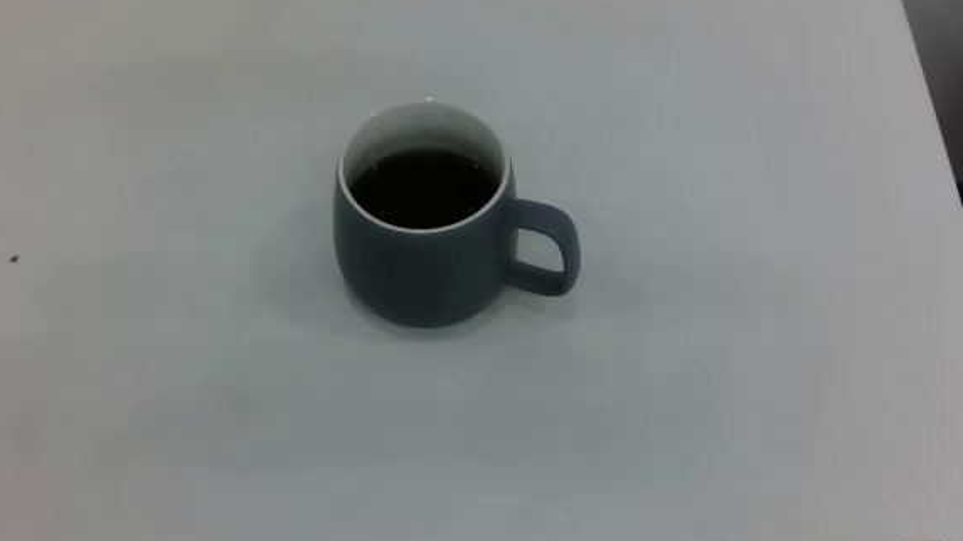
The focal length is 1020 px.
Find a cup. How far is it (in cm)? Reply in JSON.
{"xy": [418, 277], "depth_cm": 49.2}
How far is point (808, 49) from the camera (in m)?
0.646
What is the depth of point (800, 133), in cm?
61.2
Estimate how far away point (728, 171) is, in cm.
59.6
